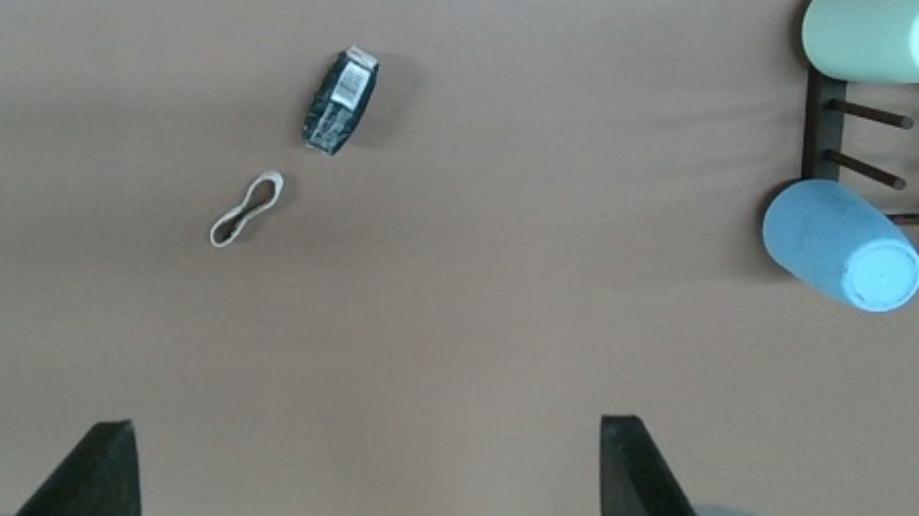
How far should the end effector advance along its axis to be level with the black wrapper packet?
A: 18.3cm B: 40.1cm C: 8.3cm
B: 40.1cm
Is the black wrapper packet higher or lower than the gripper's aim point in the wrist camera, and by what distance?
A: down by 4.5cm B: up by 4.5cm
B: up by 4.5cm
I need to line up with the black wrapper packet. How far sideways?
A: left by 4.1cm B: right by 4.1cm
A: left by 4.1cm
